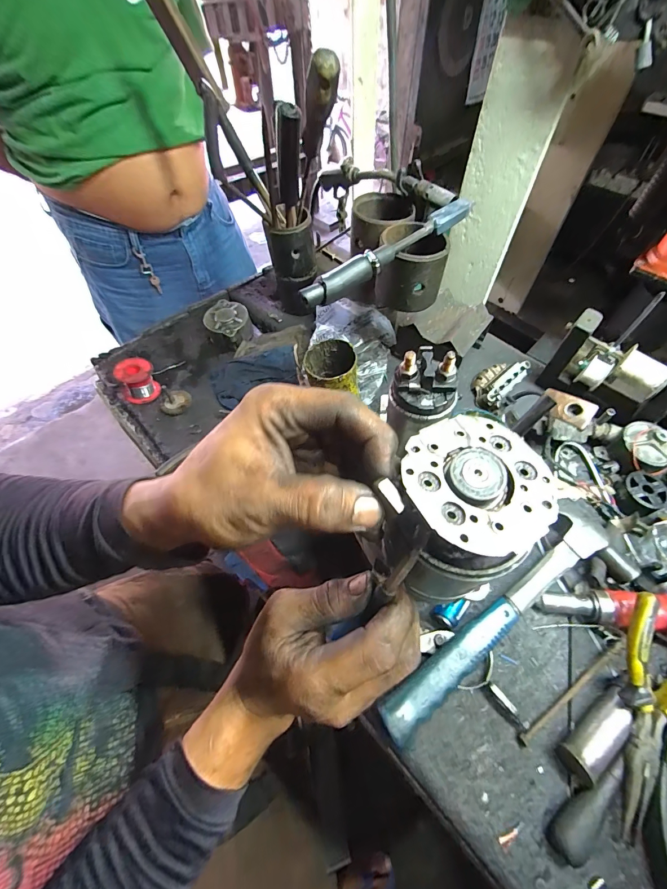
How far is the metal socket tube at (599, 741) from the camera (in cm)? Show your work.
Edge pixels: (624, 687), (561, 764)
Physical span across the view ≈ 9.4 cm
Span in the image = √((624 - 561)² + (764 - 687)²) = 99 px
Focal length ≈ 350 px
Distance = focal length × physical span / span in the image = 350 × 9.4 / 99 = 33.2 cm
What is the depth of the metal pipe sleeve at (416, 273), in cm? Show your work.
Edge pixels: (411, 221), (411, 313)
Physical span across the view ≈ 12.2 cm
Span in the image = 313 - 221 = 92 px
Distance = focal length × physical span / span in the image = 350 × 12.2 / 92 = 46.4 cm
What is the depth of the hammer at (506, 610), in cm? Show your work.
Edge pixels: (383, 725), (596, 515)
Physical span across the view ≈ 33.6 cm
Span in the image = √((596 - 383)² + (725 - 515)²) = 299 px
Distance = focal length × physical span / span in the image = 350 × 33.6 / 299 = 39.3 cm
